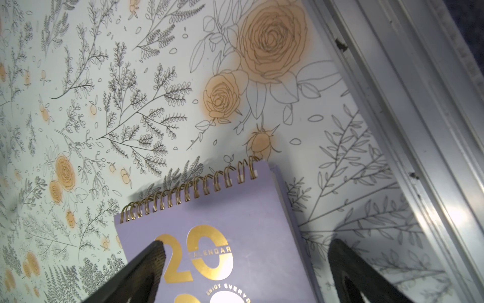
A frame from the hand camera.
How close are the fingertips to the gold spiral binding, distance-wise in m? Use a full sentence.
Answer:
From the fingertips, the distance to the gold spiral binding comes to 0.059 m.
